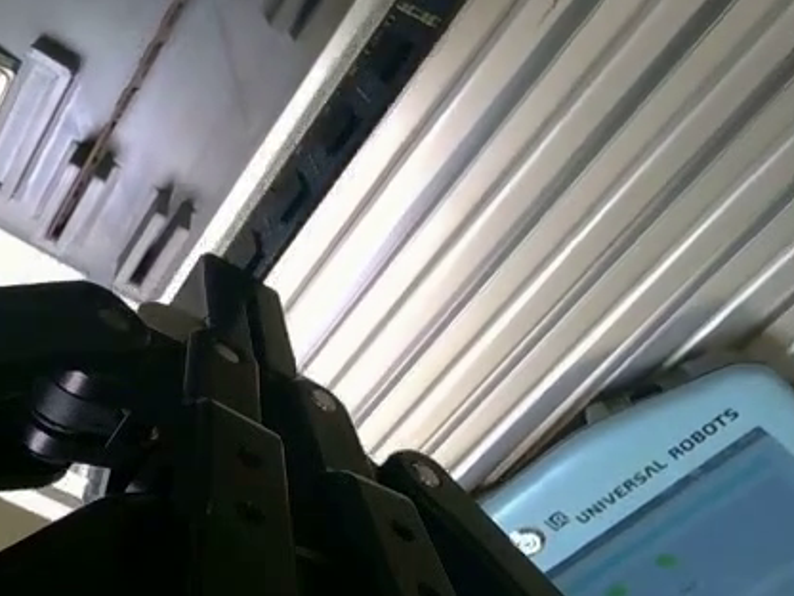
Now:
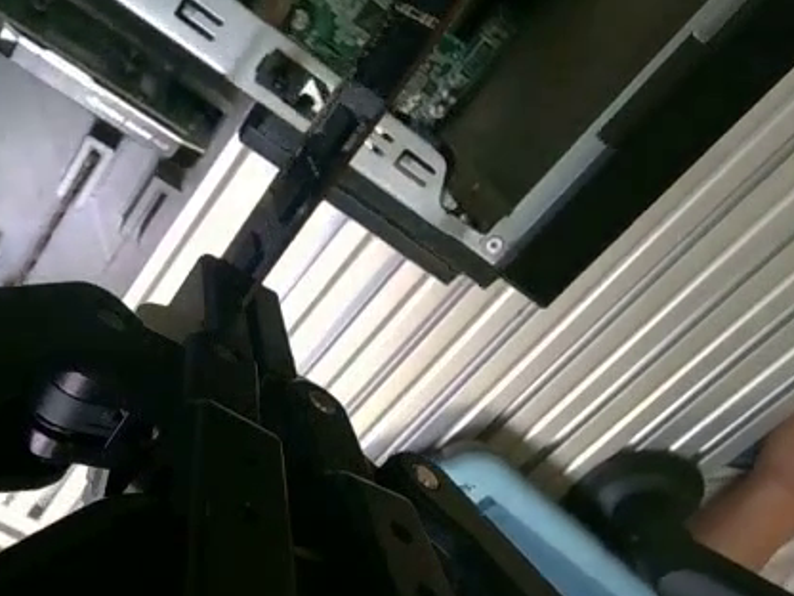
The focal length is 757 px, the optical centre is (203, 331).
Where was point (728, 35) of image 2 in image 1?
out of view
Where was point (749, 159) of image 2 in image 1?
out of view
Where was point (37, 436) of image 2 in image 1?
on the gripper
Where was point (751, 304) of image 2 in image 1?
out of view
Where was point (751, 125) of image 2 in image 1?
out of view
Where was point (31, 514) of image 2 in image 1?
hidden
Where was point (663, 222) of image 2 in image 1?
out of view
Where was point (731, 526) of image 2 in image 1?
out of view
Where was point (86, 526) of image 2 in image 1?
on the gripper
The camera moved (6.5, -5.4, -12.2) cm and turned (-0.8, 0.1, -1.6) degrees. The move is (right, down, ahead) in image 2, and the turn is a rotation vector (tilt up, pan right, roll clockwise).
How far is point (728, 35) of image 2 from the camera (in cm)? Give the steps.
Same point in image 1: out of view, so can't triangulate
Depth ≈ 18.7 cm
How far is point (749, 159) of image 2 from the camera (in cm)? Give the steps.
Same point in image 1: out of view, so can't triangulate
Depth ≈ 36.7 cm
